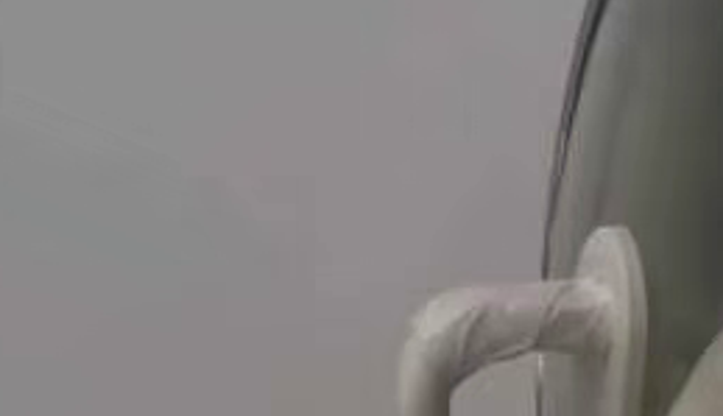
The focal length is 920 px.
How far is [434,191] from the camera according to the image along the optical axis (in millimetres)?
479

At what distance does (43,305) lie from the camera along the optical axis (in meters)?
0.464

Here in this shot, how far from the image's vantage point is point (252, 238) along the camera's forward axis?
0.472m

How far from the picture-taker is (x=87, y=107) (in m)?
0.465

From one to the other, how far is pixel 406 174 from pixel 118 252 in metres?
0.152

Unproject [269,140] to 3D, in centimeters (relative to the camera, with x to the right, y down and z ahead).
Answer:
(-4.7, -3.4, 47.2)

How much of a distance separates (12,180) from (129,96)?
0.237ft

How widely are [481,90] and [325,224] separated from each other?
0.107 m

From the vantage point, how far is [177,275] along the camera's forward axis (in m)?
0.469

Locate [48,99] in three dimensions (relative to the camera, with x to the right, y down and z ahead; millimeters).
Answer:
(-157, -54, 464)

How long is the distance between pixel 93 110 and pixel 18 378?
0.141 m

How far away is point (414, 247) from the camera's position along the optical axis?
0.478 meters

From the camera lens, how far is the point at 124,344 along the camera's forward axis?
0.468 metres

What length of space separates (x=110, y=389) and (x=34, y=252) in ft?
0.260

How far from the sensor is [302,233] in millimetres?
474

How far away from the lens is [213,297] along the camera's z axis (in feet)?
1.545

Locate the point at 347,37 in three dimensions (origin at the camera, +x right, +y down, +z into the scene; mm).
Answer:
(-7, -86, 474)

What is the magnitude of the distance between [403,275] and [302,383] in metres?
0.077
